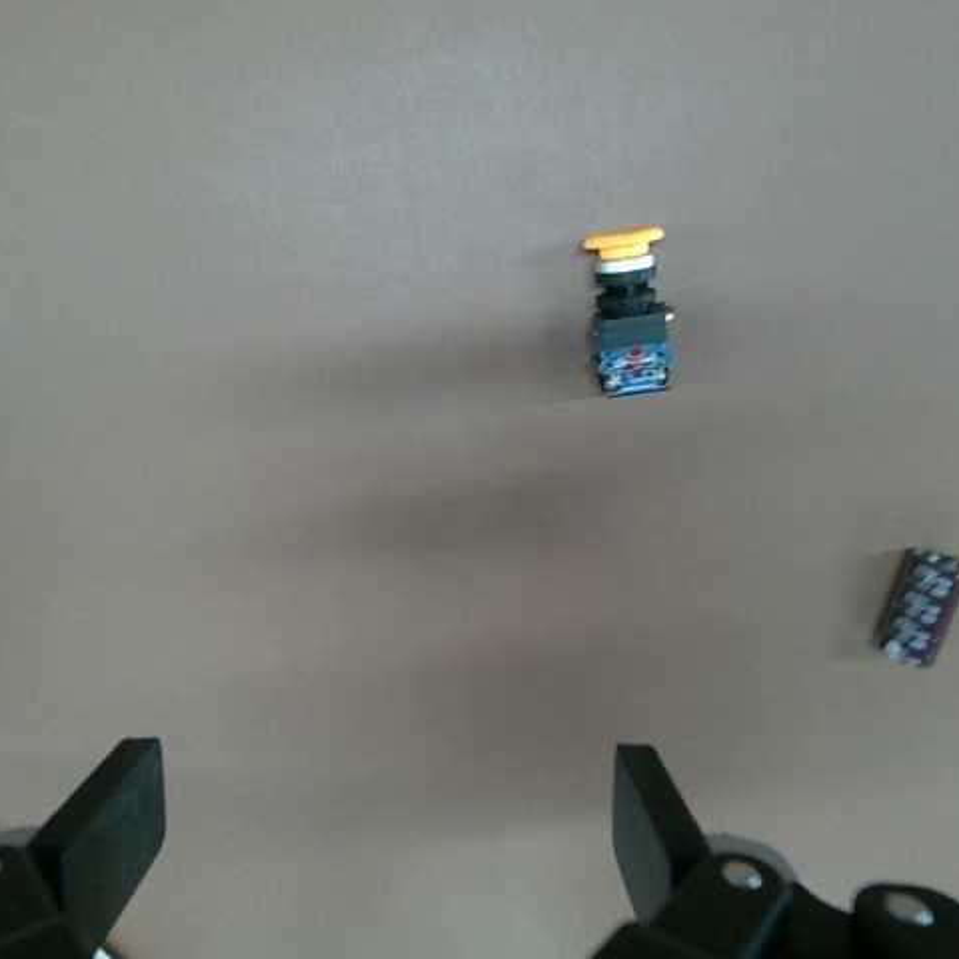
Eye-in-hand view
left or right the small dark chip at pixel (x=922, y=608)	right
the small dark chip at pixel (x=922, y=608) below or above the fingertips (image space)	above
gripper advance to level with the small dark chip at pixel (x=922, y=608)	10 inches
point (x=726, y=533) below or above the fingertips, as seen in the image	above
